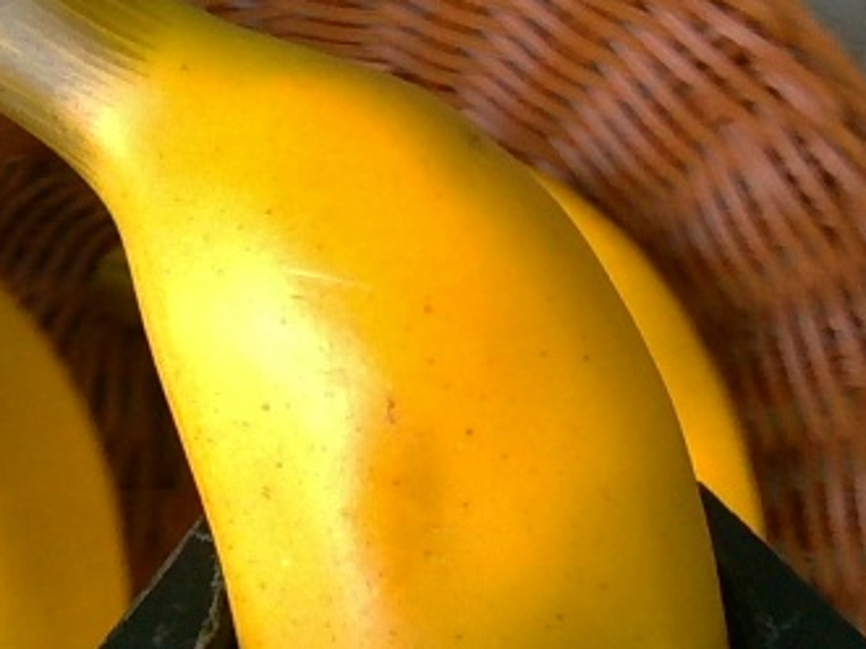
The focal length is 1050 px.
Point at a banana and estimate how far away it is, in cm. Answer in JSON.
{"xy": [425, 417], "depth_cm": 7.1}
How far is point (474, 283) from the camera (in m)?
0.075
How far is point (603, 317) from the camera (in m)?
0.079
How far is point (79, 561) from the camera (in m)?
0.155
